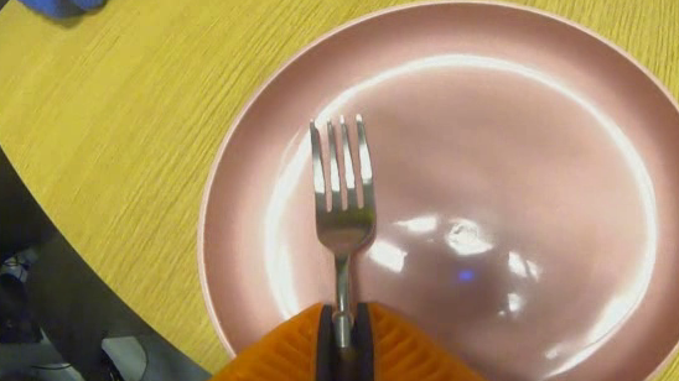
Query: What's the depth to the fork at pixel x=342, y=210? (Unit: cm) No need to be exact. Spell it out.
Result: fifteen centimetres
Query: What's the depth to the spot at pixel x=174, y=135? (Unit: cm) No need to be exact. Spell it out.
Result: twenty centimetres
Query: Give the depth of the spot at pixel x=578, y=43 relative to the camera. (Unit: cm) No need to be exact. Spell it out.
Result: fourteen centimetres
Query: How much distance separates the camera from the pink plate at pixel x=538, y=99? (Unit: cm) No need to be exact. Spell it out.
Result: fifteen centimetres
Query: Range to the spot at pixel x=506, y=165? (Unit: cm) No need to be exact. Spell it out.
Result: fifteen centimetres
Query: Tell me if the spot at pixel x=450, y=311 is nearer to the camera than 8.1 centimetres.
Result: no
